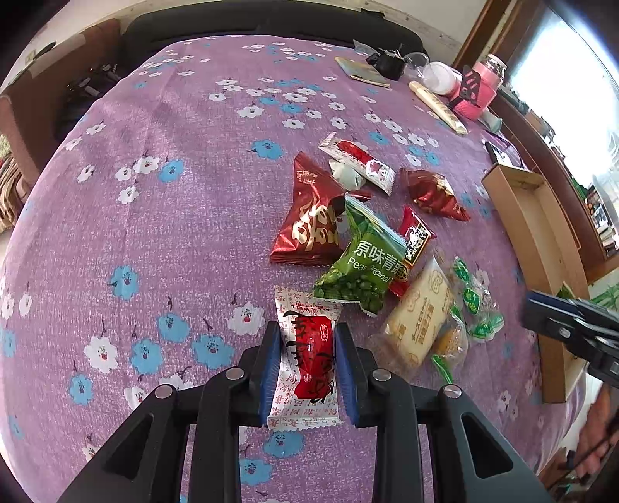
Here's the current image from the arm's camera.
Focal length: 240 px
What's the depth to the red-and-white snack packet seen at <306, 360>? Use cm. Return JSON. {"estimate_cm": 10.8}
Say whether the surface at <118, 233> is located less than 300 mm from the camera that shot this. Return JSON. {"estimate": true}
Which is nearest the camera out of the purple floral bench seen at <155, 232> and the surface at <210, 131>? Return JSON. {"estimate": "purple floral bench seen at <155, 232>"}
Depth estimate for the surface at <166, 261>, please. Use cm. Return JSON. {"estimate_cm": 13.0}
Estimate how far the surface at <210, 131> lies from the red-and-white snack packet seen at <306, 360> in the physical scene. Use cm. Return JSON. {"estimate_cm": 20.7}
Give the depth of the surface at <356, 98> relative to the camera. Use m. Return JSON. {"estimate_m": 0.259}
